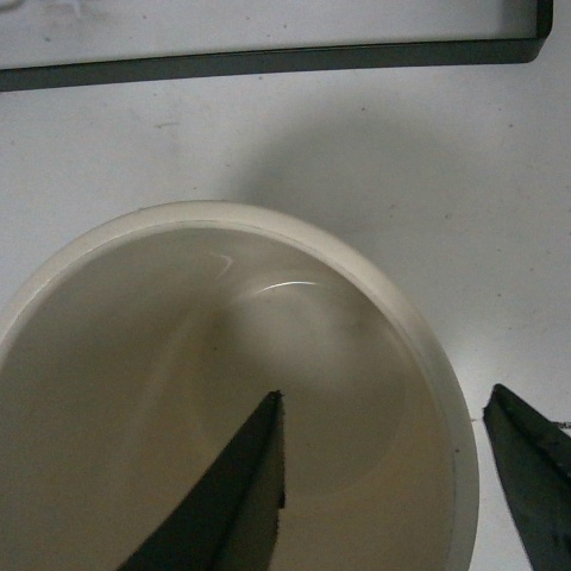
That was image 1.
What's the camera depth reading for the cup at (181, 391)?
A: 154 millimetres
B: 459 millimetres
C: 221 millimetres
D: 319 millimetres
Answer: A: 154 millimetres
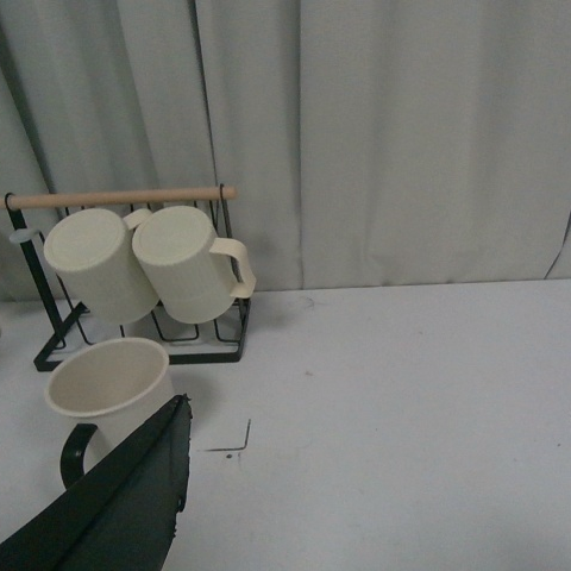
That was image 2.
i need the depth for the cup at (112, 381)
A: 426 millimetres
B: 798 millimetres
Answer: A: 426 millimetres
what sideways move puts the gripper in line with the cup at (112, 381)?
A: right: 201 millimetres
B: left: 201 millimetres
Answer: B: left: 201 millimetres
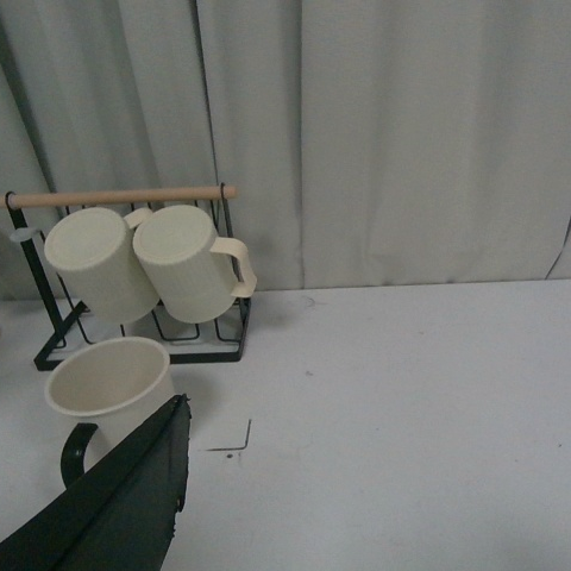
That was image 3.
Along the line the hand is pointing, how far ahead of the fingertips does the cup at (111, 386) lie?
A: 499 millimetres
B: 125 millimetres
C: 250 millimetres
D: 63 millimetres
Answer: C: 250 millimetres
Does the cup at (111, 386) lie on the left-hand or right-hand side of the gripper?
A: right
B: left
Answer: B: left
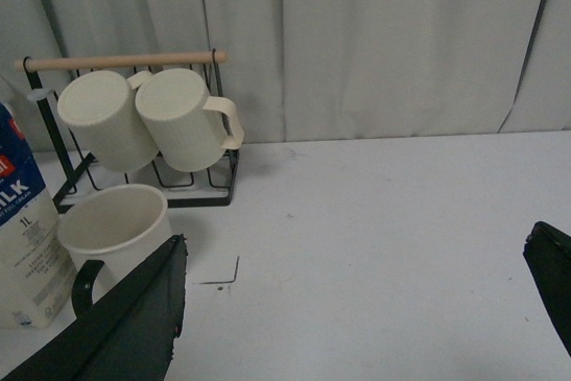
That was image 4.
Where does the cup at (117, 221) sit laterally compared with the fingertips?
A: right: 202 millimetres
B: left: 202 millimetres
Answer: B: left: 202 millimetres
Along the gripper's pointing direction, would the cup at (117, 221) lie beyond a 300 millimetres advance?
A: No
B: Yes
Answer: A: No
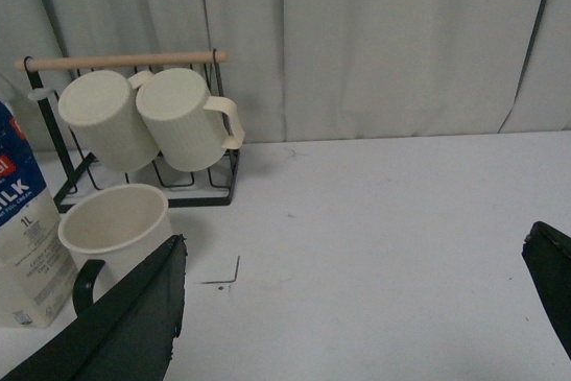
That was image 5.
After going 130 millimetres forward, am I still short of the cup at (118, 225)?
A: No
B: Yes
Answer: B: Yes
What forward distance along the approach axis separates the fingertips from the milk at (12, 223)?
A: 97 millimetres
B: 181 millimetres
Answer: B: 181 millimetres
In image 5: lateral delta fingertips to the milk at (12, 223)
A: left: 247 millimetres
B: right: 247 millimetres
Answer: A: left: 247 millimetres
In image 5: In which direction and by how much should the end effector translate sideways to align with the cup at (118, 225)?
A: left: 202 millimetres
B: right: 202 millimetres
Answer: A: left: 202 millimetres
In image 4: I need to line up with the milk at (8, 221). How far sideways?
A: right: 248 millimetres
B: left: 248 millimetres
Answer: B: left: 248 millimetres
